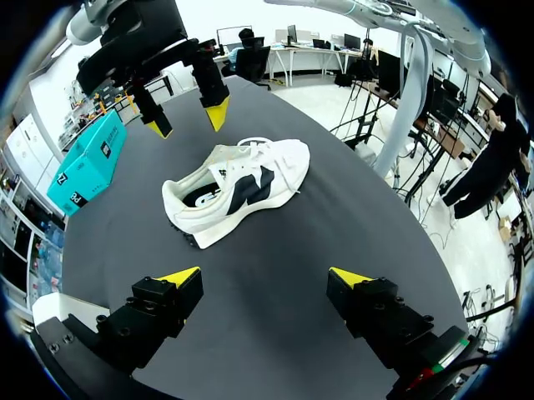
1. Considering the location of the insole at (x=201, y=196), what displacement along the camera's left/right, up/down and forward/back would the shoe at (x=242, y=179) need to reach it? (Unit: cm) Positive means right and down and forward.
[-7.0, 2.2, 2.2]
2. Given a 24cm finger opening, is the shoe narrow enough? Return a boolean.
True
